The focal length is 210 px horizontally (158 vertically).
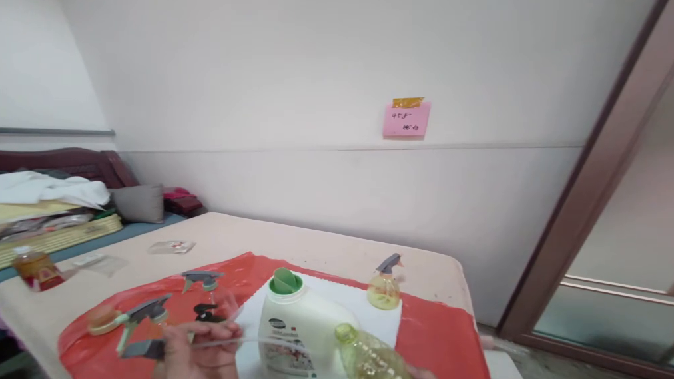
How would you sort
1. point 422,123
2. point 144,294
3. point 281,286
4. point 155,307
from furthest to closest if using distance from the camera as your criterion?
1. point 422,123
2. point 144,294
3. point 155,307
4. point 281,286

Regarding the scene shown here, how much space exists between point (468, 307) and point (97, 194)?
5.254ft

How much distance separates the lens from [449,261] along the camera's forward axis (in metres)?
0.803

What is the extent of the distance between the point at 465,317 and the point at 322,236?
57.5 centimetres

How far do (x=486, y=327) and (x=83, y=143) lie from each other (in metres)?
2.708

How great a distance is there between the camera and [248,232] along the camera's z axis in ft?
3.047

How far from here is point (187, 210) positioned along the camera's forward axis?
1136mm

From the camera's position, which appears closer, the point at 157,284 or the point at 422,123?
the point at 157,284

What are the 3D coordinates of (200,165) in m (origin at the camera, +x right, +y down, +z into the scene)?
(-0.848, -0.198, 1.212)

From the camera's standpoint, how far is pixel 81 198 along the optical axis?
0.810 meters

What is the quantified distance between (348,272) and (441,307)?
26.5 centimetres

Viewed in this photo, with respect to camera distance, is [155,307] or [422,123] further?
[422,123]

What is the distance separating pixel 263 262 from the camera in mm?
689

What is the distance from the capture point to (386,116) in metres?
0.795

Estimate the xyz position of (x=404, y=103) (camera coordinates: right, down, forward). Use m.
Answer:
(0.218, -0.378, 0.766)

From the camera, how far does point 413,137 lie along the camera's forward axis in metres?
0.789

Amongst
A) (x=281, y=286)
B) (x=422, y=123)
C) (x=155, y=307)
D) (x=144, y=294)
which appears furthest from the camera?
(x=422, y=123)

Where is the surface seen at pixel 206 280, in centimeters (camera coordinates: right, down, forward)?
(-29.4, 27.4, 42.5)

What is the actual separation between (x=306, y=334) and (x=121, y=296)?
0.592 metres

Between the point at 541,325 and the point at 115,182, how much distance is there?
237.0 cm

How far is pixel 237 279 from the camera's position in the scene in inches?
23.21

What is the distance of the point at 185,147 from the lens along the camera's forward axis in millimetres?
1240
